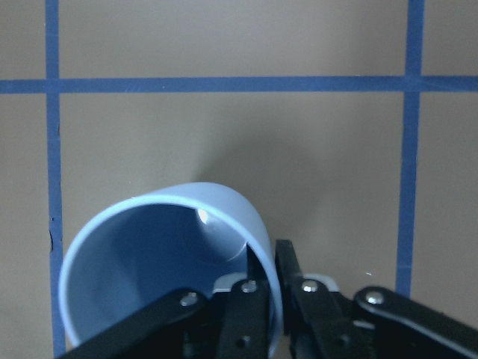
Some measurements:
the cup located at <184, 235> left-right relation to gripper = Left.
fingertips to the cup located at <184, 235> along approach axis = 3 in.
